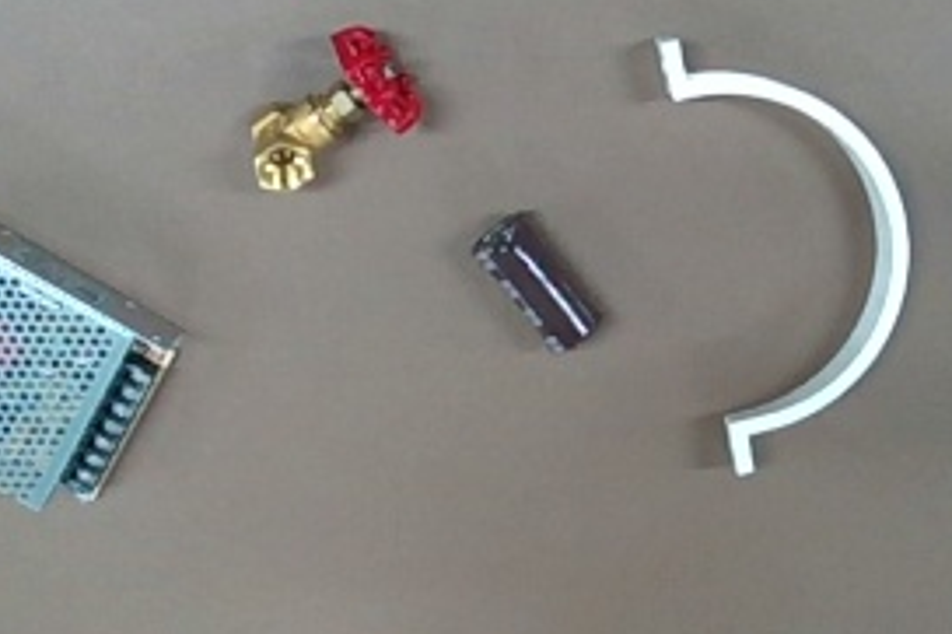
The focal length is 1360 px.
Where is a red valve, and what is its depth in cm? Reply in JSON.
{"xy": [369, 68], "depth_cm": 56.0}
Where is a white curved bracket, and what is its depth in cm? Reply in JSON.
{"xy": [687, 85], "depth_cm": 58.1}
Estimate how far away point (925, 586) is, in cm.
65.4
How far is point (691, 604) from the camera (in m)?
0.66
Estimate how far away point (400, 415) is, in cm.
64.0
